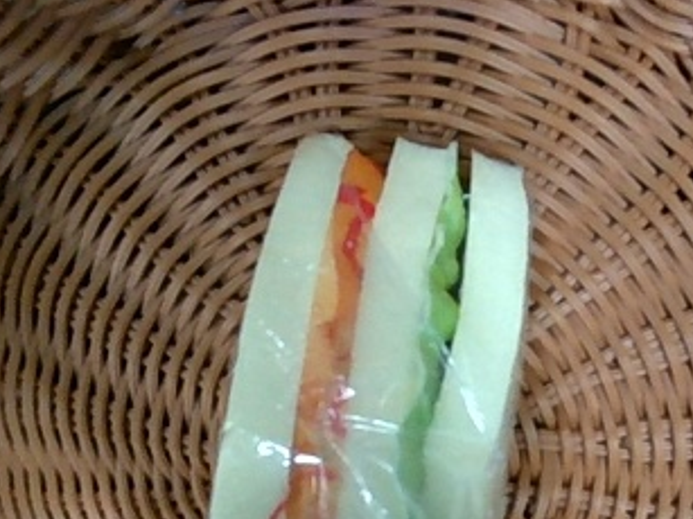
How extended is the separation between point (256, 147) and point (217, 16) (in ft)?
0.093

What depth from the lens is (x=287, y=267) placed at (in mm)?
163

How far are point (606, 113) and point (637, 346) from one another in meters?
0.051

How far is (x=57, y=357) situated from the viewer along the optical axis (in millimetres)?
220

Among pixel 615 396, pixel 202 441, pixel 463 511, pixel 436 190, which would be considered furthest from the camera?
pixel 202 441

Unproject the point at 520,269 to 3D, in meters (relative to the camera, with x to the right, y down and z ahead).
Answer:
(0.033, 0.002, 0.165)

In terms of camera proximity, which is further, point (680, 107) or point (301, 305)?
point (680, 107)

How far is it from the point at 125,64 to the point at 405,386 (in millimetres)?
103

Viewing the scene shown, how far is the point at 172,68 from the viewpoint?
8.10 inches

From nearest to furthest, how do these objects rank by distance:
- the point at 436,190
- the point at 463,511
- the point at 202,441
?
the point at 463,511, the point at 436,190, the point at 202,441

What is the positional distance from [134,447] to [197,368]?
0.088 ft

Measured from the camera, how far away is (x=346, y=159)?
0.582 feet

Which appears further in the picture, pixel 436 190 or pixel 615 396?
pixel 615 396

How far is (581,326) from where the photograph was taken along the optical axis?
193 mm

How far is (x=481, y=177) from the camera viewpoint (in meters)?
0.175

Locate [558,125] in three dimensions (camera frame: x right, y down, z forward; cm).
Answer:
(4.5, -2.9, 18.7)

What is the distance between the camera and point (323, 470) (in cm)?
14.6

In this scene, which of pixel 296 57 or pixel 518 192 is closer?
pixel 518 192

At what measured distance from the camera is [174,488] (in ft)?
0.727

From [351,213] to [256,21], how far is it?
5.5 centimetres

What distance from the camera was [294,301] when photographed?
6.24 inches

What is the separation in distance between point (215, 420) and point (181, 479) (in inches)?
0.75

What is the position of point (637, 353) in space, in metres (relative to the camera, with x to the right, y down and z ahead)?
(0.066, 0.021, 0.190)
